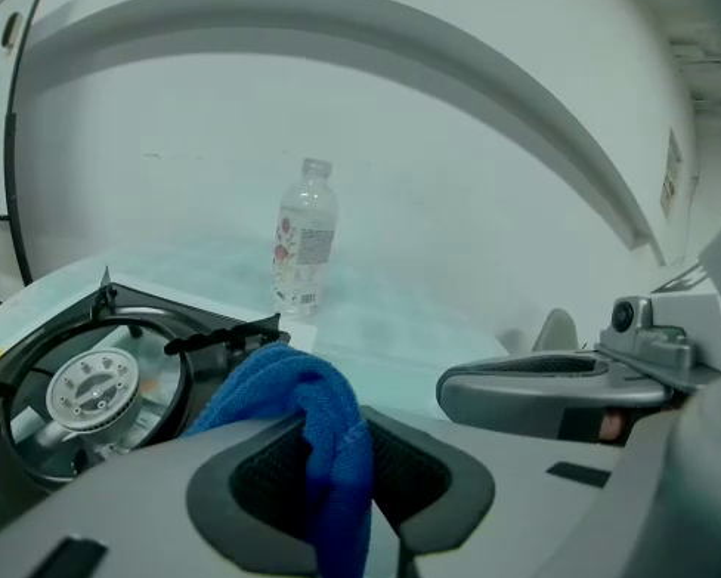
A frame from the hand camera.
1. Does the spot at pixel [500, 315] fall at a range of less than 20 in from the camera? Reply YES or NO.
NO
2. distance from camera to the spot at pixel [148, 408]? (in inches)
roughly 3.2 in
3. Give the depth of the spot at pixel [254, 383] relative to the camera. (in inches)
roughly 3.6 in
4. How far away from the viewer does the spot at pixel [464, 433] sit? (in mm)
roughly 70 mm
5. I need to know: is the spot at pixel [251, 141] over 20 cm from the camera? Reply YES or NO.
YES
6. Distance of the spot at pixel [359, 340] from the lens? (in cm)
roughly 34.0 cm
